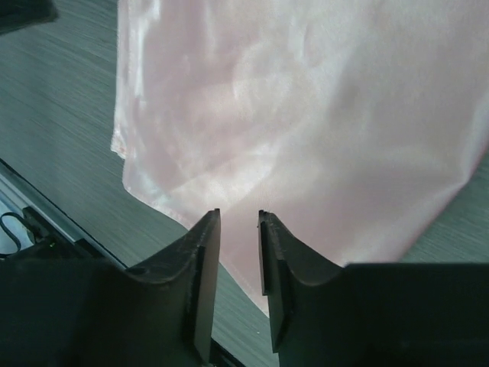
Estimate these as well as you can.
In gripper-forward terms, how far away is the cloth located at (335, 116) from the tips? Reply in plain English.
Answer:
About 5.2 centimetres.
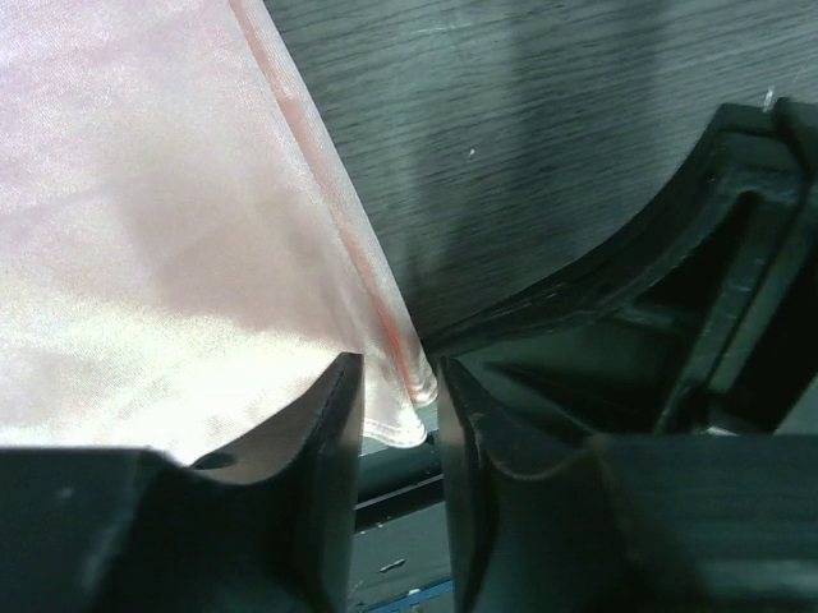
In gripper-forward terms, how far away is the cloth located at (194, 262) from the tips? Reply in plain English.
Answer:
About 2.7 centimetres.
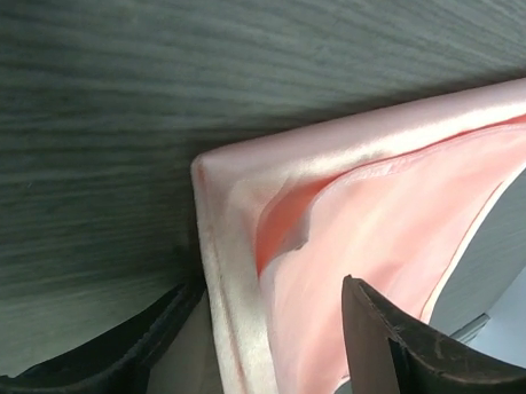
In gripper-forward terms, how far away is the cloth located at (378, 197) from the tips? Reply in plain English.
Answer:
About 4.7 centimetres.
